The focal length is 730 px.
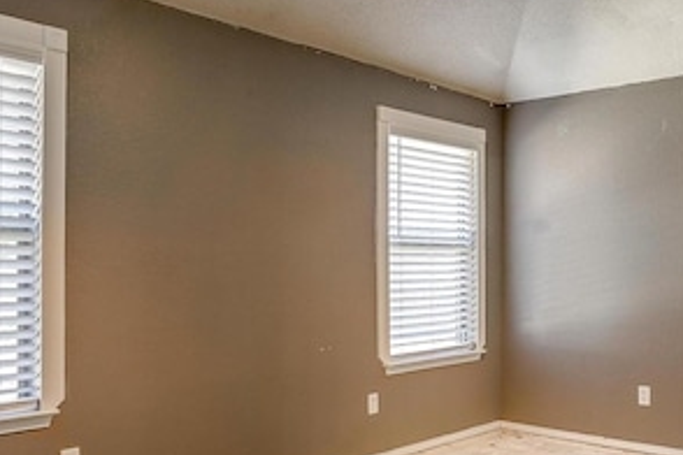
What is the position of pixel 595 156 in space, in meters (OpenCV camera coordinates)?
(1.69, -0.47, 4.66)

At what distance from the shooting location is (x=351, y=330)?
13.7 feet

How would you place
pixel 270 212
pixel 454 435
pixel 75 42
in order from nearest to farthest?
pixel 75 42 → pixel 270 212 → pixel 454 435

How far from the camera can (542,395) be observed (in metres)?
4.87

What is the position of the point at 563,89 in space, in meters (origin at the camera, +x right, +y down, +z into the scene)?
(1.49, -0.92, 4.77)

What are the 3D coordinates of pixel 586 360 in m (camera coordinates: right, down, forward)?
(1.63, 0.89, 4.62)

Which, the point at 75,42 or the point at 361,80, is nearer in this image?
the point at 75,42

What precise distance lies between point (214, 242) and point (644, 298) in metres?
2.63

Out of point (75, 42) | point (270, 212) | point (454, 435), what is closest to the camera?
point (75, 42)

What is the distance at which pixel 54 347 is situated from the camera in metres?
3.09

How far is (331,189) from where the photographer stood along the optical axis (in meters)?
4.12

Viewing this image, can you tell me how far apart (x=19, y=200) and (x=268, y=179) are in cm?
119

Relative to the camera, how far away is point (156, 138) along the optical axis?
346cm

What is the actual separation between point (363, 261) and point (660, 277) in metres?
1.85

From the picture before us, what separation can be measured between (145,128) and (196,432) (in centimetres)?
142

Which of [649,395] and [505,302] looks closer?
[649,395]

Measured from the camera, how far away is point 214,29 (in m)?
3.70

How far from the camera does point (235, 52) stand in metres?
3.77

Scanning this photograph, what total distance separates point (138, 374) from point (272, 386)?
735 mm

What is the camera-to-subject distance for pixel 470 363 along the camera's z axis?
16.0 feet

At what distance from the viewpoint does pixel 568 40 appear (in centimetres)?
426

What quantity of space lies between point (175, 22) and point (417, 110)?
164 cm

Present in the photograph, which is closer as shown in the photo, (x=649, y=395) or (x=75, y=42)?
(x=75, y=42)
